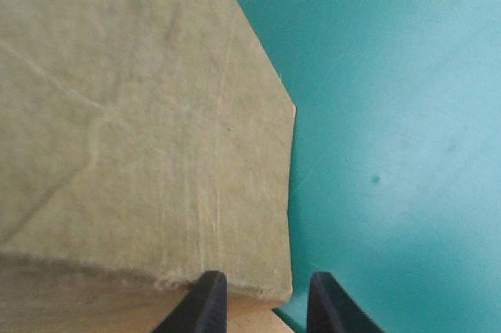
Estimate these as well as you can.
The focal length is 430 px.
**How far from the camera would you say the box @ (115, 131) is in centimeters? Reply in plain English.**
Looks like 10.1 centimeters.

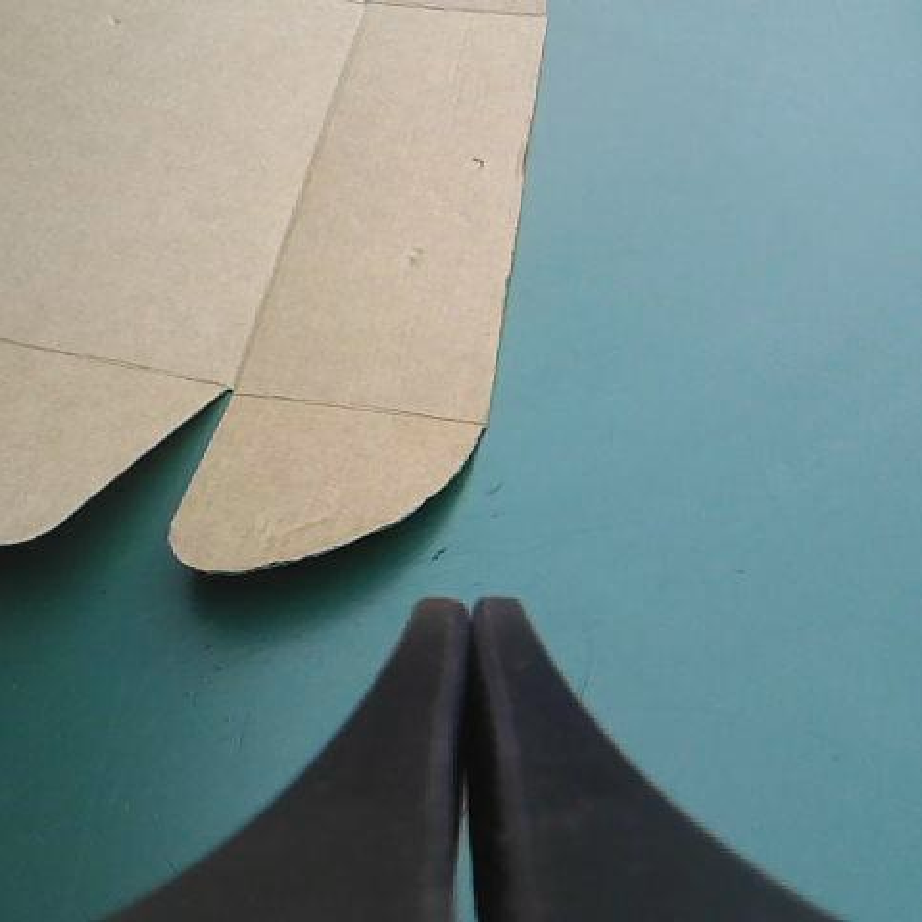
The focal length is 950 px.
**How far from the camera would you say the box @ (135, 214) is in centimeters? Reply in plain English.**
Looks like 42.1 centimeters.

